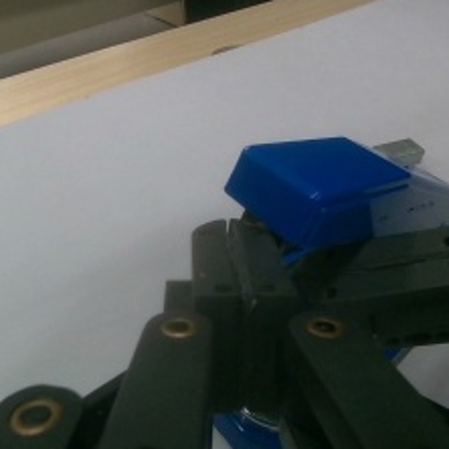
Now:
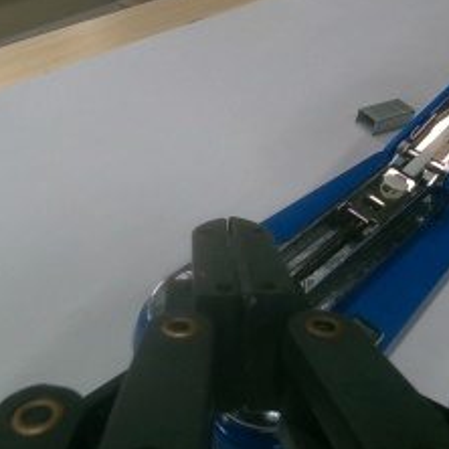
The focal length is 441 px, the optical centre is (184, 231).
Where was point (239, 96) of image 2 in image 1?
[260, 130]
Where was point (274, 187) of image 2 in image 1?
hidden
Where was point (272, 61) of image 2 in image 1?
[292, 96]
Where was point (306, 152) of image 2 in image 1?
hidden
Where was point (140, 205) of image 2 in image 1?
[165, 232]
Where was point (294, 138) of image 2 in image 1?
hidden
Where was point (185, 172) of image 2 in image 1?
[206, 203]
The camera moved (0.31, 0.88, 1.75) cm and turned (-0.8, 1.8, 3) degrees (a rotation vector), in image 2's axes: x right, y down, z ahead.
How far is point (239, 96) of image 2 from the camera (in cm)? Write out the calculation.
In image 1: (260, 130)
Lens distortion: small
Without the rotation = (260, 130) rotated by (0.8, -1.8, -3) degrees = (241, 121)
Parallax in y = 121 - 96 = 25 px
Pixels from centre = 121 - 231 = -110 px
Depth = (focal length * move down - pixels from centre * move ahead) / parallax = (441 * 0.88 - (-110) * 1.75) / 25 = (388.08 - (-192.5)) / 25 = 580.58 / 25 = 23.2 cm
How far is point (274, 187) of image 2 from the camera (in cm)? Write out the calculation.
In image 1: hidden, so can't triangulate
Estimated depth ≈ 18.0 cm
